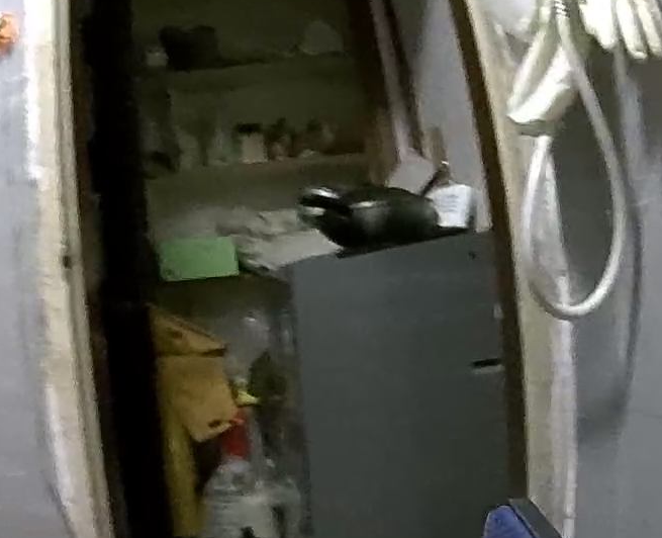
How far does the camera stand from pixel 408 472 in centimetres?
121.2

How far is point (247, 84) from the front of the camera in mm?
2165

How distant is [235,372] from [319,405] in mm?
769

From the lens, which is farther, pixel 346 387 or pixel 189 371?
pixel 189 371

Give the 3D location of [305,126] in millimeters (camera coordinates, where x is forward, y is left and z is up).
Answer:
(2171, 80, 503)

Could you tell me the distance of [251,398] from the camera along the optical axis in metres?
1.82

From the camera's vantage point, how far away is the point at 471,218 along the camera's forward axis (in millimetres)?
1557

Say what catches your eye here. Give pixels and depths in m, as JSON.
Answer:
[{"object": "hose", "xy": [577, 213], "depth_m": 0.883}, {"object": "doorway", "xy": [274, 153], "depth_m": 2.155}]

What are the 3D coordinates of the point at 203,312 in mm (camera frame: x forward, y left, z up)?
(1982, 411, -141)

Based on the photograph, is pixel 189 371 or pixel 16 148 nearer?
pixel 16 148

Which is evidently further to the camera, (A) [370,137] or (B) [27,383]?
(A) [370,137]

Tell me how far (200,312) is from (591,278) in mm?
1379

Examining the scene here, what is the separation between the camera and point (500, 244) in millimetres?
991

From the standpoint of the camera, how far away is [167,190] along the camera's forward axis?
81.50 inches

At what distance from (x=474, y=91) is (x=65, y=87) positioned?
2.179 ft

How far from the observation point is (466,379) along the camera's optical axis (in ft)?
4.10

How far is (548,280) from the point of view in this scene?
88.6 centimetres

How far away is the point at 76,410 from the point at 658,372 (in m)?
0.82
